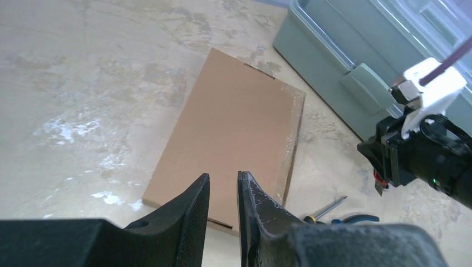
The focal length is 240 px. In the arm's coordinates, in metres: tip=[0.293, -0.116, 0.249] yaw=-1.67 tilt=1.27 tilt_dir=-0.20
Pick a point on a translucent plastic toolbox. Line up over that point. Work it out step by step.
Translucent plastic toolbox: at (349, 43)
Spot straight below the gripper: (183, 212)
Offset right in the picture ≈ 0.246 m
Offset up in the picture ≈ 0.281 m
Picture right, in the arm's axes = (cos(yaw), sin(yaw)) = (cos(-1.67), sin(-1.67)) = (-0.099, -0.995)
Picture up, in the arm's axes = (-sin(yaw), cos(yaw)) = (0.995, -0.099)
Move = offset right × picture right + offset up × picture up = 0.246 × (-0.099, -0.995) + 0.281 × (0.995, -0.099) = (0.255, -0.273) m
Goal = tip + move = (0.293, -0.116) + (0.255, -0.273) = (0.548, -0.389) m
Length of the move = √(0.255² + (-0.273)²) = 0.374 m
Lined up already (within 0.02 m)? 0.374 ≥ 0.02, so no
